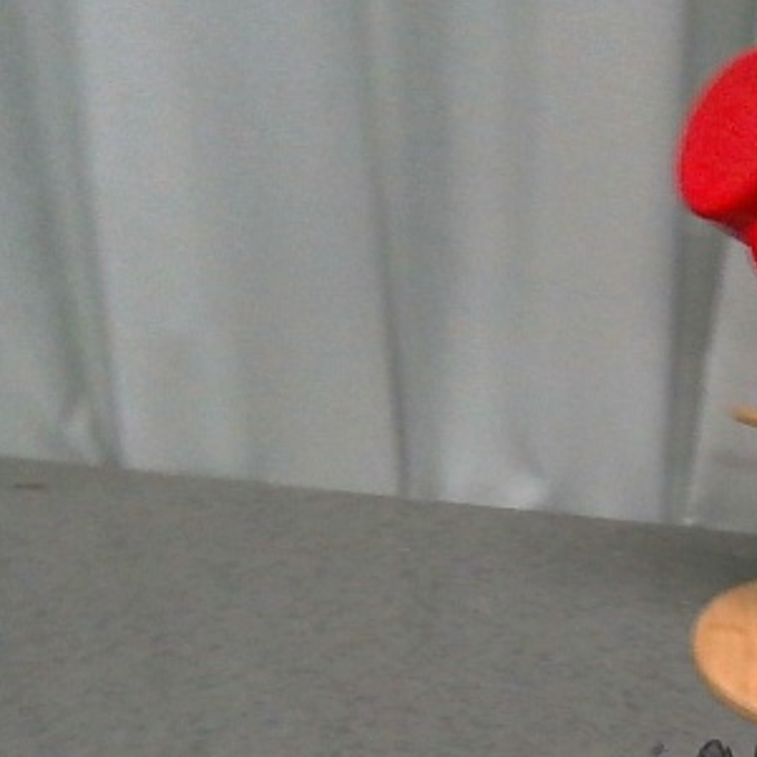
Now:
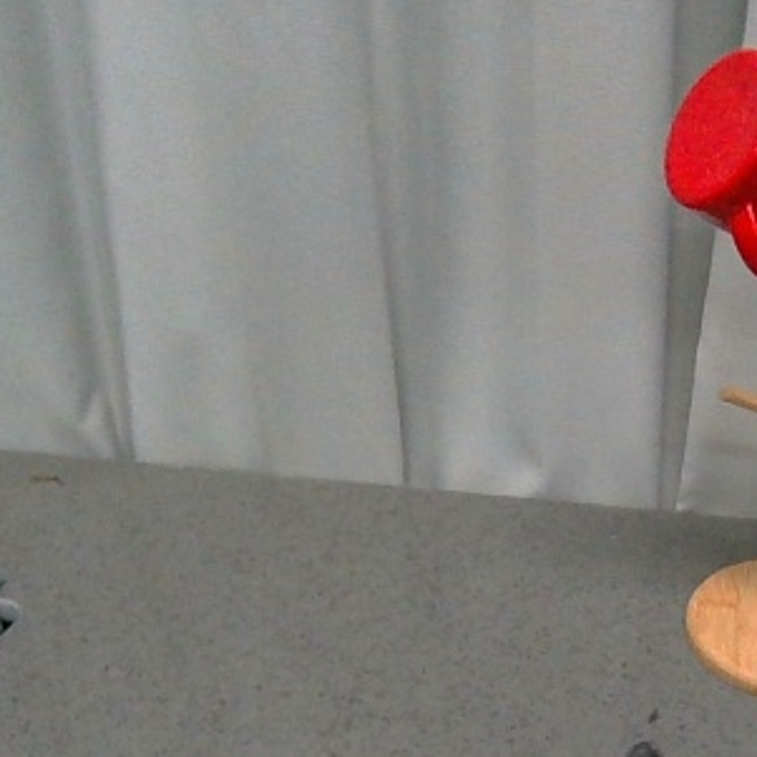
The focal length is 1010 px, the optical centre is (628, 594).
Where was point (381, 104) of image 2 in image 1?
[378, 100]
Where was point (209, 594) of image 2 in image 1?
[195, 613]
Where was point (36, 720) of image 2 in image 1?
[8, 749]
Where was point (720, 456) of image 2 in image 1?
[731, 470]
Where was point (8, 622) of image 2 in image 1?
out of view
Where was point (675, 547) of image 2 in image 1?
[682, 564]
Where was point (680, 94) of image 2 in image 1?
[695, 95]
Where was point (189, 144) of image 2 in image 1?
[178, 140]
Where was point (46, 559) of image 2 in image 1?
[26, 573]
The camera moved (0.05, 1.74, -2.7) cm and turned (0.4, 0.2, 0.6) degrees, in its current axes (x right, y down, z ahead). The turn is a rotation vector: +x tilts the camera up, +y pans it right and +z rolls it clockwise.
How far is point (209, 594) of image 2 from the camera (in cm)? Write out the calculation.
In image 1: (195, 613)
Lens distortion: small
Without the rotation = (195, 613) rotated by (-0.4, -0.2, -0.6) degrees = (191, 625)
Parallax in y = 625 - 594 = 31 px
Pixels from centre = 625 - 594 = 31 px
Depth = (focal length * move down - pixels from centre * move ahead) / parallax = (1010 * 1.74 - 31 * (-2.7)) / 31 = (1757.4 - (-83.7)) / 31 = 1841.1 / 31 = 59.4 cm
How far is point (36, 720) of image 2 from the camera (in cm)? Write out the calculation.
In image 1: (8, 749)
Lens distortion: small
Without the rotation = (8, 749) rotated by (-0.4, -0.2, -0.6) degrees = (4, 763)
Parallax in y = 763 - 720 = 43 px
Pixels from centre = 763 - 594 = 169 px
Depth = (focal length * move down - pixels from centre * move ahead) / parallax = (1010 * 1.74 - 169 * (-2.7)) / 43 = (1757.4 - (-456.3)) / 43 = 2213.7 / 43 = 51.5 cm
